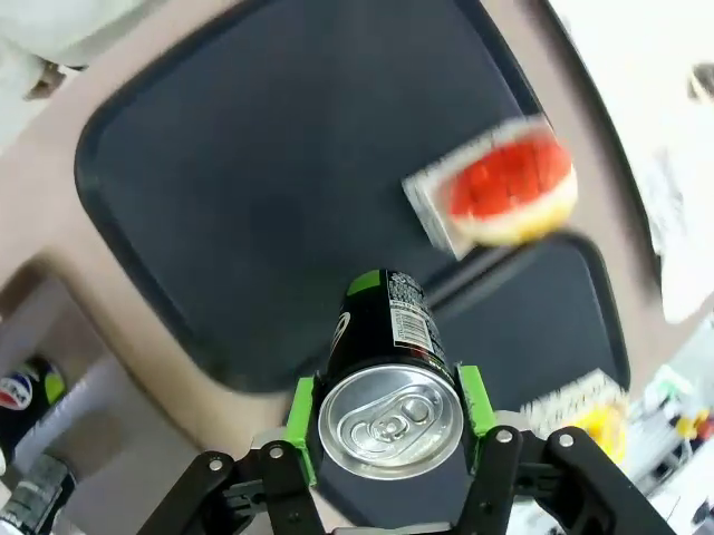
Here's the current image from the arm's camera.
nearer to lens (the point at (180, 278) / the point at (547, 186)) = The point at (547, 186).
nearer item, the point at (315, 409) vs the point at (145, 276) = The point at (315, 409).
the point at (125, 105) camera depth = 9.5 inches.
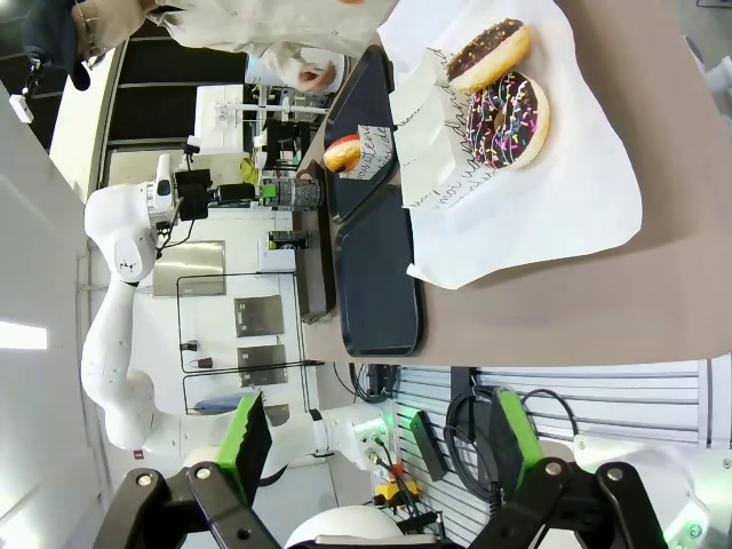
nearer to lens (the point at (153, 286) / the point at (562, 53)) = The point at (562, 53).
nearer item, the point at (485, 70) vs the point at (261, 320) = The point at (485, 70).
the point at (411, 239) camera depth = 21.8 inches.
